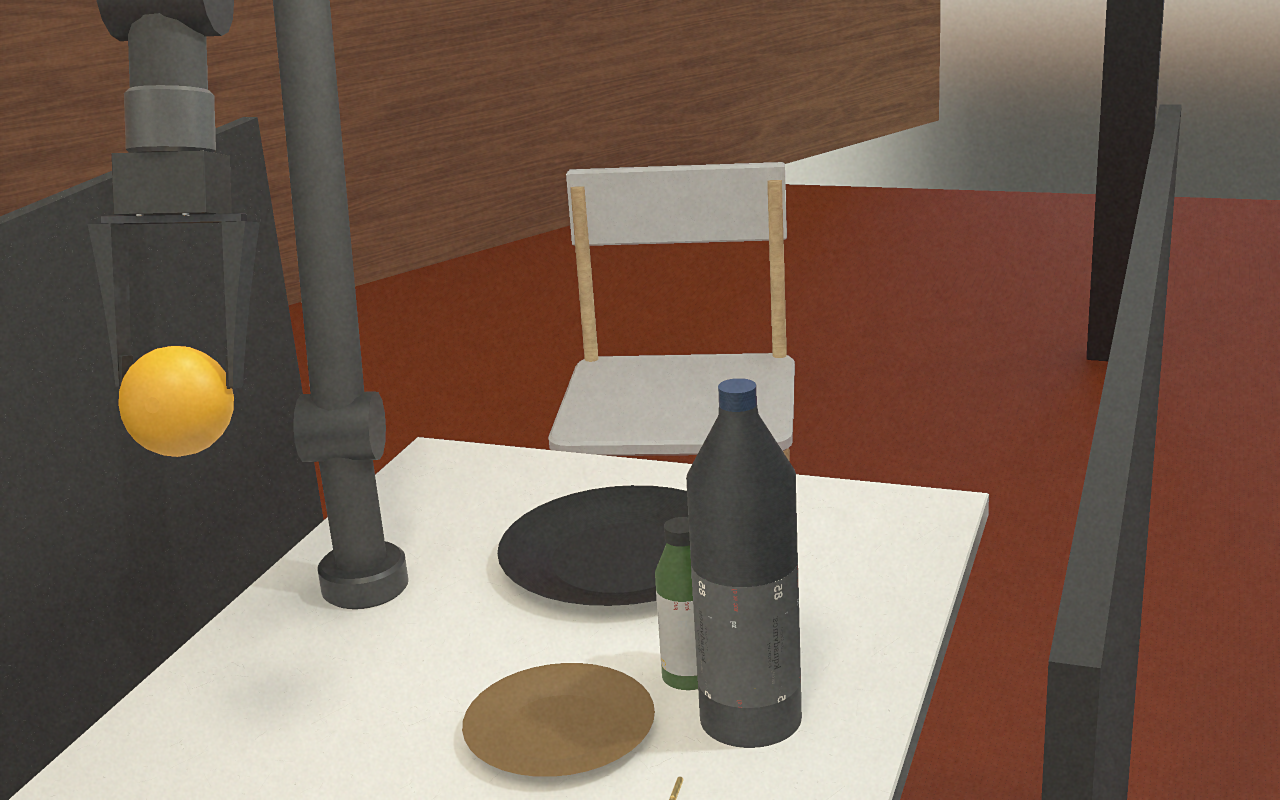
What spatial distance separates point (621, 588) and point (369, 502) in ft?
0.868

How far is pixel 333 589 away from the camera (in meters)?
1.510

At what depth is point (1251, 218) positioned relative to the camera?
16.816ft

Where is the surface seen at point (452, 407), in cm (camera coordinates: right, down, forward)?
(-50.3, 2.0, 405.8)

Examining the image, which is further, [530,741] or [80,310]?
[80,310]

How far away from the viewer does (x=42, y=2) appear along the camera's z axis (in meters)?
4.192

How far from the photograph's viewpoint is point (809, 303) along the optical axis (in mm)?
4629

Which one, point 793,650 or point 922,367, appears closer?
point 793,650

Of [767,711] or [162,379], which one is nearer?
[162,379]

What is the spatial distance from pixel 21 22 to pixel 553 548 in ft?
10.723

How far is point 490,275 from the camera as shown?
16.664 feet

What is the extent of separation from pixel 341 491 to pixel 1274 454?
2676mm

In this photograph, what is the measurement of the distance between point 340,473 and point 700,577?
0.427 meters

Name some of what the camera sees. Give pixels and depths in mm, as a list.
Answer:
- bottle [745,577]: 1201 mm

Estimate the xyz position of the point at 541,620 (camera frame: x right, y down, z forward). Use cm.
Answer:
(-9.6, 21.5, 147.4)

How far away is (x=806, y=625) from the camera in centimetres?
143.6

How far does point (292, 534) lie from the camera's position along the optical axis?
1950 millimetres

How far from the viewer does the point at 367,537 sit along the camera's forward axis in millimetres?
1506
